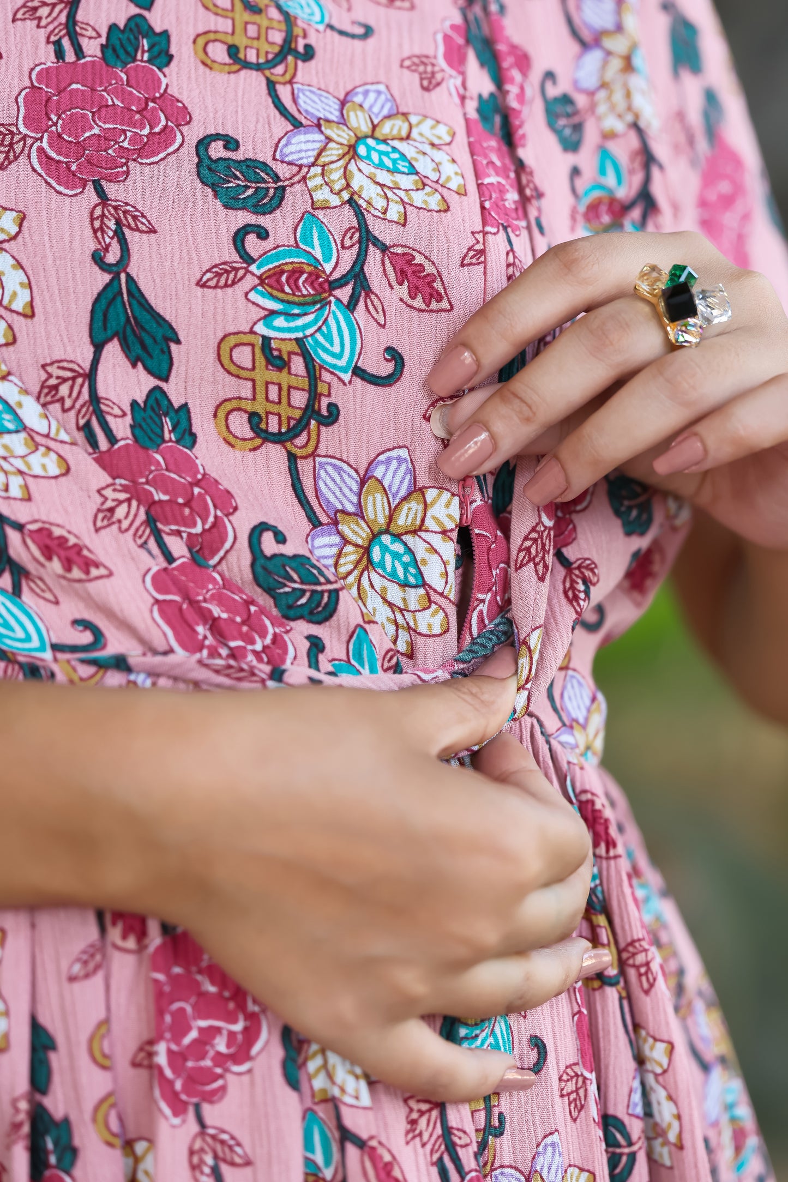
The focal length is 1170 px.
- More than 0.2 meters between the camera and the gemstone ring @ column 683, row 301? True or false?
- true
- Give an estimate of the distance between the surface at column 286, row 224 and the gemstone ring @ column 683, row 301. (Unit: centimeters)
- It's about 10.1 centimeters.
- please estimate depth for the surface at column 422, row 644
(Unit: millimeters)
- Depth: 302 millimeters.
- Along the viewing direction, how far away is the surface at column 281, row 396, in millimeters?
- It's about 292 millimeters away.
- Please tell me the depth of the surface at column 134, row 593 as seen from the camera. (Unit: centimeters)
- Depth: 28.0 centimeters.
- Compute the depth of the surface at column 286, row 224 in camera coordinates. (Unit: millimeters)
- The surface at column 286, row 224 sits about 289 millimeters away.
